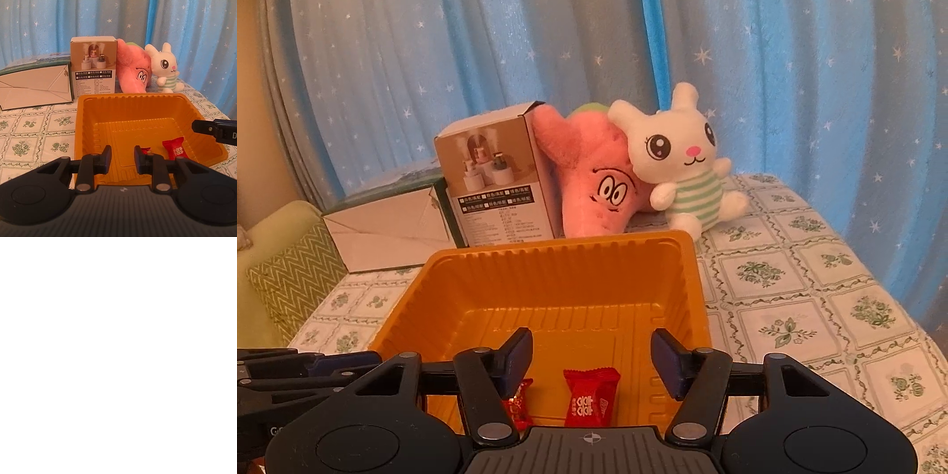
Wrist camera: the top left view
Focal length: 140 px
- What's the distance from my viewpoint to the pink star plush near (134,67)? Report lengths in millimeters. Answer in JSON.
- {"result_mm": 411}
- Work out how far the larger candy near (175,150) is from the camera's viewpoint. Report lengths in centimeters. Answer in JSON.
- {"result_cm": 25}
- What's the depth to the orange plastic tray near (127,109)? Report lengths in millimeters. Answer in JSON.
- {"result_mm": 324}
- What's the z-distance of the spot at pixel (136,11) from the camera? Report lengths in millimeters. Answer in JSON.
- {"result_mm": 437}
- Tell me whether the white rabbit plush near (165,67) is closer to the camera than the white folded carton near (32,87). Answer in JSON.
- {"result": false}
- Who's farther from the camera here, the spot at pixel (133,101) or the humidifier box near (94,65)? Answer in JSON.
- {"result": "humidifier box near (94,65)"}
